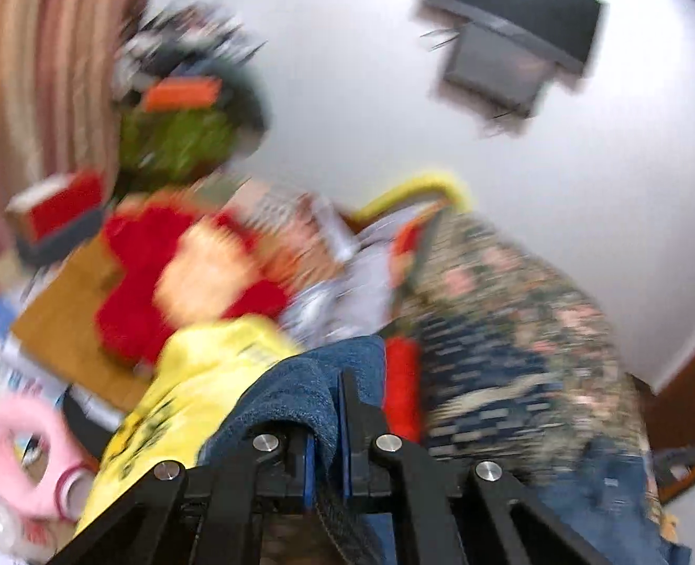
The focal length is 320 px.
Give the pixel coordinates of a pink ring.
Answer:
(30, 453)

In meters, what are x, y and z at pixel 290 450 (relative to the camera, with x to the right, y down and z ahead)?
(-0.015, 0.044, 0.075)

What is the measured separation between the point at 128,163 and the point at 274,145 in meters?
0.692

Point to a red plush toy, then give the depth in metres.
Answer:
(160, 286), 0.323 metres

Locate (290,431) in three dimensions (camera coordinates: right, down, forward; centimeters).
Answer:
(-1.5, 4.1, 8.1)

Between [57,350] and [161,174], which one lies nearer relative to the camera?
[57,350]

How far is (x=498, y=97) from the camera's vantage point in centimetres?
98.9

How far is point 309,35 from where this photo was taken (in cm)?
108.2

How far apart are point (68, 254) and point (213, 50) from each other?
993mm

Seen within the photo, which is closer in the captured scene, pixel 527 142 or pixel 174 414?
pixel 174 414

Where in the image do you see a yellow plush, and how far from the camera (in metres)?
(202,375), 0.290 metres

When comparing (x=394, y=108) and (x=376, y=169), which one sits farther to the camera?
(x=376, y=169)

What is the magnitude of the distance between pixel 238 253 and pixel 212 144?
3.491 ft

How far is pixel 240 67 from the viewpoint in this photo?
3.475 ft

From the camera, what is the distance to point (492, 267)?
569 millimetres

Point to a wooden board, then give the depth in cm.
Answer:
[72, 317], 34.1 cm

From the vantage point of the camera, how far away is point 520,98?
95.8cm

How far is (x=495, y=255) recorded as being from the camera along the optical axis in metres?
0.598

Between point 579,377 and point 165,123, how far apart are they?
1451 millimetres

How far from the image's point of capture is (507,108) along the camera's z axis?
3.460 feet

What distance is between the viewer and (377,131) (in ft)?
4.154
